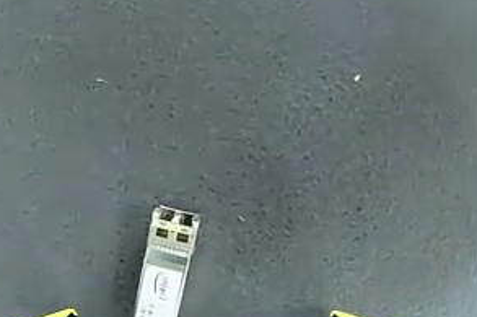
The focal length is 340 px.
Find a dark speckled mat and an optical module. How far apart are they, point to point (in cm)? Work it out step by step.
Dark speckled mat: at (188, 38), depth ≈ 10.8 cm
Optical module: at (160, 316), depth ≈ 10.4 cm
Difference in the image plane ≈ 9.2 cm
Depth difference = 10.8 - 10.4 = 0.4 cm
Distance = √(difference in the image plane² + depth difference²) = √(9.2² + 0.4²) = 9.2 cm
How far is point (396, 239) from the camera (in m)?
0.11
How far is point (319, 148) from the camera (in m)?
0.11
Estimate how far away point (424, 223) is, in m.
0.11
